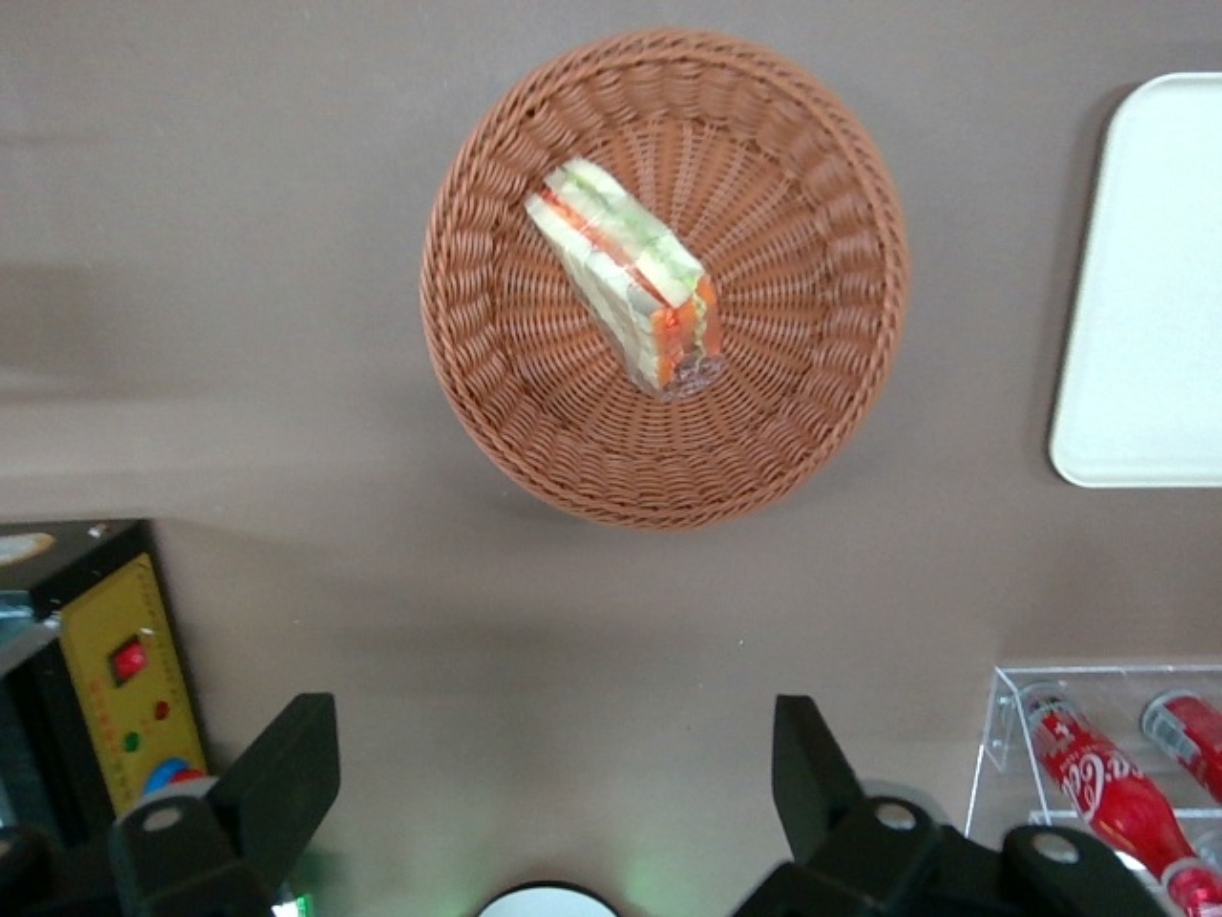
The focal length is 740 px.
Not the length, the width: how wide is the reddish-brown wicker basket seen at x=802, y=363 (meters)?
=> 0.288 m.
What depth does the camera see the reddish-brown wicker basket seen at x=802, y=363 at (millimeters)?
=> 498 mm.
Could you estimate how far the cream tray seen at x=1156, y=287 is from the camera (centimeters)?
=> 49.0 cm.
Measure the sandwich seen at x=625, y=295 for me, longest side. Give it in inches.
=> 6.3 in.
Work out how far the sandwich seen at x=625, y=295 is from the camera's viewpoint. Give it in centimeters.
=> 38.0 cm.
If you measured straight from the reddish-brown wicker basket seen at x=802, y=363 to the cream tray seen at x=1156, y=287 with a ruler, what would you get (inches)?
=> 9.4 in.
